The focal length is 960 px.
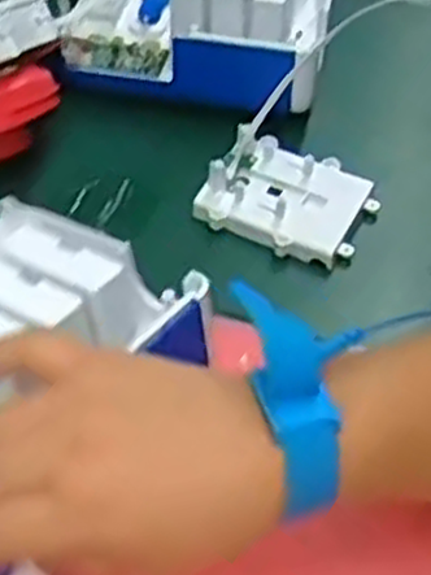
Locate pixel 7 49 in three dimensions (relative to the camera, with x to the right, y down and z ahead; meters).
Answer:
(-0.105, -0.119, 0.473)

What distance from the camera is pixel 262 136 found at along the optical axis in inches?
20.93

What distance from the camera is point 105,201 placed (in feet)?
1.726

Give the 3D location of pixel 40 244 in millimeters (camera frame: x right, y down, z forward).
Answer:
(-75, -19, 408)

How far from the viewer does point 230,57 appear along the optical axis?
1.749ft

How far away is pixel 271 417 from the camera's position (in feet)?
1.063

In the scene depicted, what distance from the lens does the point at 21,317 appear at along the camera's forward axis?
37.0cm

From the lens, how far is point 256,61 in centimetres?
53.3

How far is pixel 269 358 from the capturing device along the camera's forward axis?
329 mm

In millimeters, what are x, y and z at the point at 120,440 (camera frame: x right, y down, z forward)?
(-30, 48, 308)

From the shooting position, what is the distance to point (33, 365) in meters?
0.339

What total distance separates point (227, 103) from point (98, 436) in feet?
0.934

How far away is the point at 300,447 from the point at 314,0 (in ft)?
1.240

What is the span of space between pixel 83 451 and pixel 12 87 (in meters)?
0.251

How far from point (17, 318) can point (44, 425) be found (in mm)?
65

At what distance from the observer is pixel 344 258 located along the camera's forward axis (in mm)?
495

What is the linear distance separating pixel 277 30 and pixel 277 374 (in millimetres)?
282
